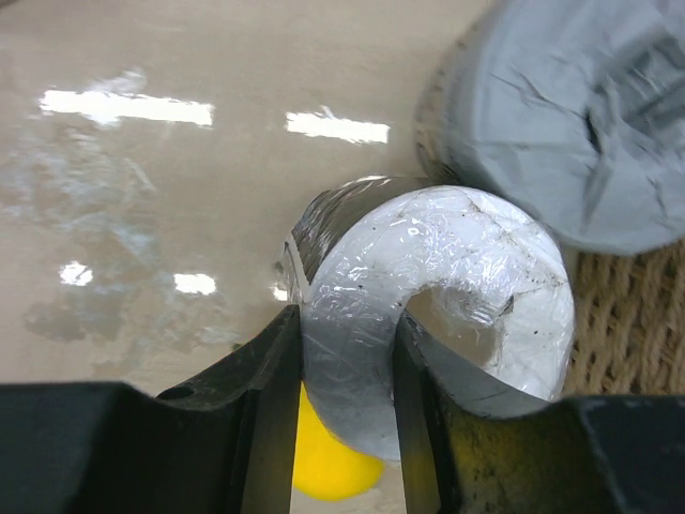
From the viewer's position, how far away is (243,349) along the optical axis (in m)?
0.102

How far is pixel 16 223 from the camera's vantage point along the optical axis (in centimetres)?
24.5

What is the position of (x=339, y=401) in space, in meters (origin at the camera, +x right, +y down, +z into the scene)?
(-0.004, 0.045, 0.137)

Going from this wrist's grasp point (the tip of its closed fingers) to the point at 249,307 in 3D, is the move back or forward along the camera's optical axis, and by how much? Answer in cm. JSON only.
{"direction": "forward", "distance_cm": 11.4}

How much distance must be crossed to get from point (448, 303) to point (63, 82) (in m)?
0.241

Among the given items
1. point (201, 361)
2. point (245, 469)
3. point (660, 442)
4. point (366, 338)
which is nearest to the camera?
point (660, 442)

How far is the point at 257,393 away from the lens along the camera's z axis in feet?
0.250

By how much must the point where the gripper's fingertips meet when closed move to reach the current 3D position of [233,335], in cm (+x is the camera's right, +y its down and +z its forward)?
(-7.3, 2.8, 11.8)

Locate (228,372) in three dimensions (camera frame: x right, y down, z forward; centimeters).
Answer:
(-2.5, 2.3, 8.7)

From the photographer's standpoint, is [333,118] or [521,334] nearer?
[521,334]

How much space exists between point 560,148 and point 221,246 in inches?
7.50

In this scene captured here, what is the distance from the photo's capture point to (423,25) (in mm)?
234

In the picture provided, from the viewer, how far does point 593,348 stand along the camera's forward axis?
24.8cm

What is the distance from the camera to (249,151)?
0.799 ft

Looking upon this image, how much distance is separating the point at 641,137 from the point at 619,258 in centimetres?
10.7

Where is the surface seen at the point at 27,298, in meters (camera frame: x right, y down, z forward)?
(-0.198, 0.021, 0.255)

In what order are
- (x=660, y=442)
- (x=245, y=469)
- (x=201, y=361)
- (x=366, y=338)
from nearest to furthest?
(x=660, y=442) < (x=245, y=469) < (x=366, y=338) < (x=201, y=361)

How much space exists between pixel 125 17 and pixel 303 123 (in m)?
0.110

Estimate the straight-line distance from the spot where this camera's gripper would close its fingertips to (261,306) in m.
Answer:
0.127

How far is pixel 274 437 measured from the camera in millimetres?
91

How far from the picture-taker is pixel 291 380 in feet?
0.375

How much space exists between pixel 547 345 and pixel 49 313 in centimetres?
27.8

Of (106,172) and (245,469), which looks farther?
(106,172)

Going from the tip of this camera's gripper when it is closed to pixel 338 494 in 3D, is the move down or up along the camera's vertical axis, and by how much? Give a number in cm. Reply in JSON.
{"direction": "down", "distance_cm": 11.7}

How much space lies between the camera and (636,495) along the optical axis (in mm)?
29

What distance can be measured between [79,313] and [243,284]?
104mm

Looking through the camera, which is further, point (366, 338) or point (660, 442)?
point (366, 338)
